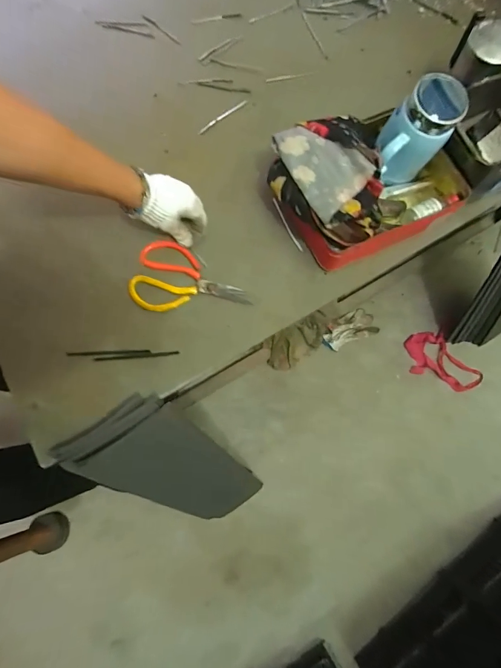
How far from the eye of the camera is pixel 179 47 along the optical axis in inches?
26.47

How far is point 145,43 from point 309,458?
3.593 ft

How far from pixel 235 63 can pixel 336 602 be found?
1231 mm

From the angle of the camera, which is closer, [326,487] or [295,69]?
[295,69]

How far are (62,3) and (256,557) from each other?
135.8cm

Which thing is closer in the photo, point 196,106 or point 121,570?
point 196,106

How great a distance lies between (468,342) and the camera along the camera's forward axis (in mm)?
1106

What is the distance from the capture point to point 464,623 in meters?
0.789

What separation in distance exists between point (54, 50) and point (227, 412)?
90.3 cm

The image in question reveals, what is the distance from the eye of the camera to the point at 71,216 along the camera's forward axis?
0.566 meters

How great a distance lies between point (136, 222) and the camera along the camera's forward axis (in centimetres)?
57.7

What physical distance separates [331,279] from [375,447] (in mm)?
725

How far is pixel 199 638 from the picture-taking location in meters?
0.978

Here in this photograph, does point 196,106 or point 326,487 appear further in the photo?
point 326,487

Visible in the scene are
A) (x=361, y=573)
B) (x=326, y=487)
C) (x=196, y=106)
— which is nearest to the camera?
(x=196, y=106)

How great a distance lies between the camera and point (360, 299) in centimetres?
110.8

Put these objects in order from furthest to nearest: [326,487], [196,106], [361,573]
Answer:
[326,487], [361,573], [196,106]

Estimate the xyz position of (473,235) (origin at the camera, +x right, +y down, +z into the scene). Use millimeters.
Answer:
(727, -321, 1160)

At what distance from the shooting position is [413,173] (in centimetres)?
57.2

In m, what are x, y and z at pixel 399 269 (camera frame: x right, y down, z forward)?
(0.464, -0.201, 1.110)

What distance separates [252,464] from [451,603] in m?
0.582

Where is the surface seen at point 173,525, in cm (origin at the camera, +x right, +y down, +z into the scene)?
(-22.5, 56.2, 104.5)

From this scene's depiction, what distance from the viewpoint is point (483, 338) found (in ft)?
3.497
